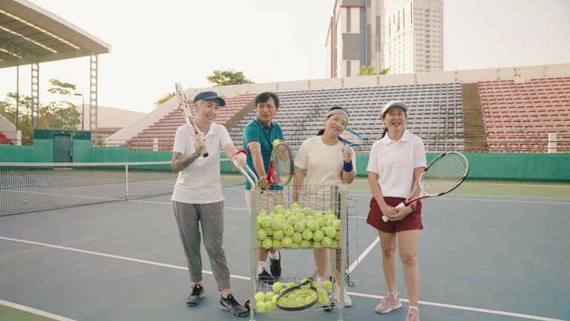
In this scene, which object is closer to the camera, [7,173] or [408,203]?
[408,203]

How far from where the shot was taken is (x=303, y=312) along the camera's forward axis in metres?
3.43

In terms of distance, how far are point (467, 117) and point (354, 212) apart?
17.6 metres

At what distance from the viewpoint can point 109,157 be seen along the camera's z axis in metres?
24.3

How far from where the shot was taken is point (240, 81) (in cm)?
5703

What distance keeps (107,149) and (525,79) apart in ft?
91.0

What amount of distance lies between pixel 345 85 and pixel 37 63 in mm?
23725

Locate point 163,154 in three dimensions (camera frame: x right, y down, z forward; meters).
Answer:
(-7.24, -0.38, 22.75)

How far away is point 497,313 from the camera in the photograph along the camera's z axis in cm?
335

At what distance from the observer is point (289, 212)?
2.95 metres

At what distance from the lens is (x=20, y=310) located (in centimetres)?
339

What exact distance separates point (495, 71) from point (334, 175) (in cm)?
2790

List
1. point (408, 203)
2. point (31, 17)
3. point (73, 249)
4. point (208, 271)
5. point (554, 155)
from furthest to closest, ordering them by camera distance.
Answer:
point (31, 17) → point (554, 155) → point (73, 249) → point (208, 271) → point (408, 203)

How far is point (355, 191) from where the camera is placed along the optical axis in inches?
503

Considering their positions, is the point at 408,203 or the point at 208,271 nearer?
the point at 408,203

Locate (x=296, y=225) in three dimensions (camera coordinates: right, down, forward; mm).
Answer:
(86, 487, 2857)

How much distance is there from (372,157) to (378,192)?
31 centimetres

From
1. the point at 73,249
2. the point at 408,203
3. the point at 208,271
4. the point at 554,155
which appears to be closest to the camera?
the point at 408,203

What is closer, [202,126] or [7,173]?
[202,126]

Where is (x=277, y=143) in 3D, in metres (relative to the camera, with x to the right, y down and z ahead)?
(-0.07, -0.15, 3.28)

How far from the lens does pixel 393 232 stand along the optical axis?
10.9 feet

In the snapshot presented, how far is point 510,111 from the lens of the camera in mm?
22094

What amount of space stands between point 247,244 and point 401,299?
2582mm
